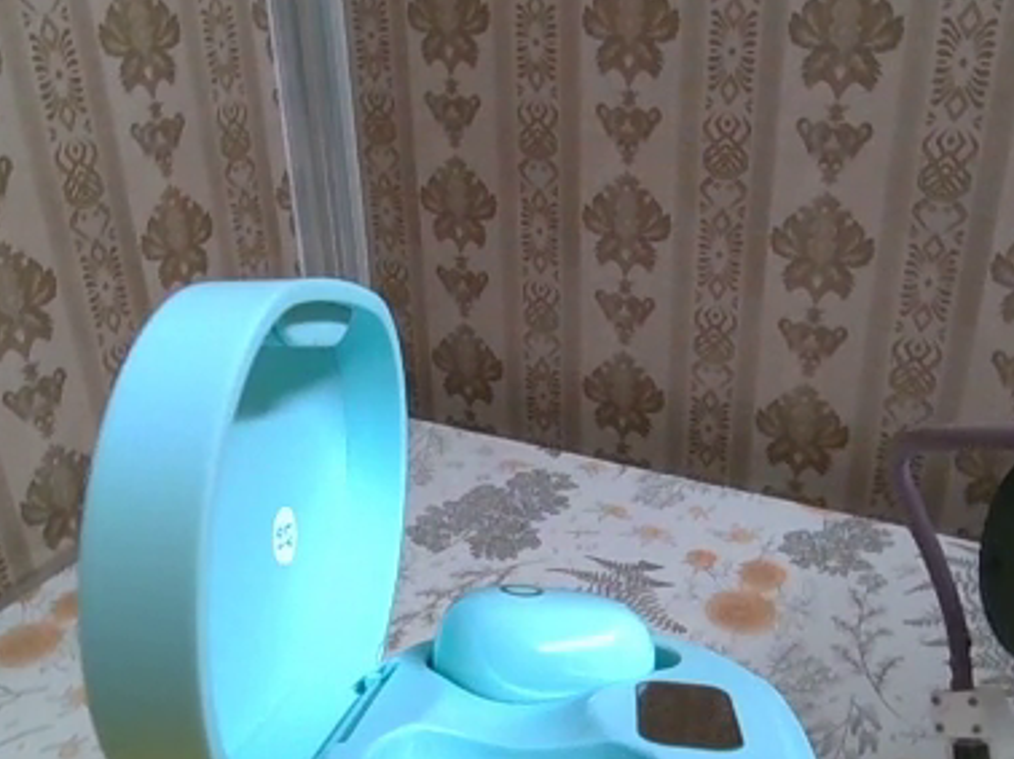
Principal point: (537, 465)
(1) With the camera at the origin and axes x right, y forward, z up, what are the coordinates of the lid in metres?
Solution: (-0.024, 0.086, 0.001)
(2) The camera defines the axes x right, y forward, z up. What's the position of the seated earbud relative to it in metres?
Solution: (-0.002, 0.093, -0.016)
